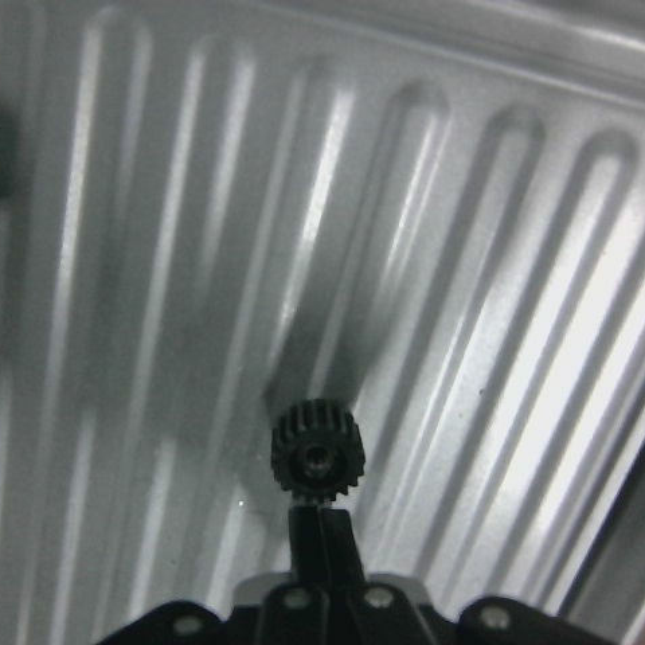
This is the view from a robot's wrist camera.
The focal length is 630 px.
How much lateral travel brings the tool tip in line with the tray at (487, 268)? Right: 3.5 centimetres
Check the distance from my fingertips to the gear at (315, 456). 2.9 centimetres
